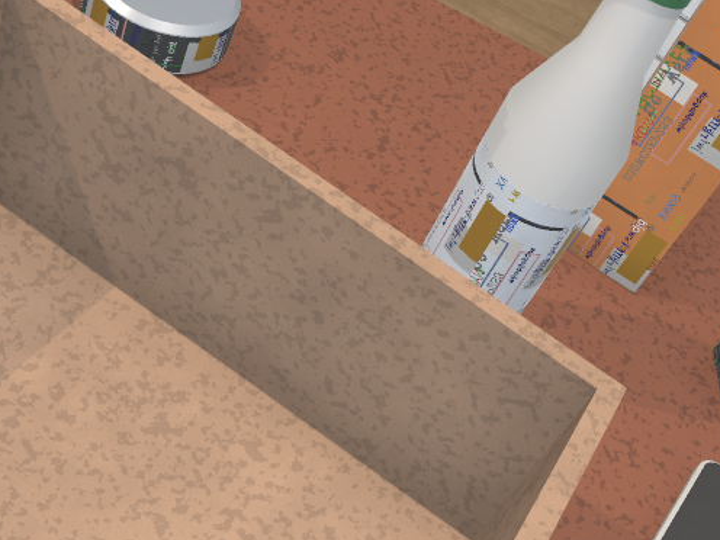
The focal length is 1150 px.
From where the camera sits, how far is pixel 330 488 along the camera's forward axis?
501mm

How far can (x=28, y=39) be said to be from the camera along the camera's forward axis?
47.7cm

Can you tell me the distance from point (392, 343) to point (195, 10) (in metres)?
0.263

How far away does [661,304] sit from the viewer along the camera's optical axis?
26.26 inches

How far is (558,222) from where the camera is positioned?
0.508 m

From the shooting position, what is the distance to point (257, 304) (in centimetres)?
49.4

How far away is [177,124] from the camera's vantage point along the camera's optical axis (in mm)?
461

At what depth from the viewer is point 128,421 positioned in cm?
48.9

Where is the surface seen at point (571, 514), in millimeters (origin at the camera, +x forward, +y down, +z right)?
(541, 115, 100)

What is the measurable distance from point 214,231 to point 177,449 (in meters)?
0.093

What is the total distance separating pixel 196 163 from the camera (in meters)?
0.467

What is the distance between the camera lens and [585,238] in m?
0.659

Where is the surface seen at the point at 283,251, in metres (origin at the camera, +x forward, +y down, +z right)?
(0.470, -0.007, -0.031)

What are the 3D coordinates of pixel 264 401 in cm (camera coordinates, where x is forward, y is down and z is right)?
(52.0, 5.9, -4.2)
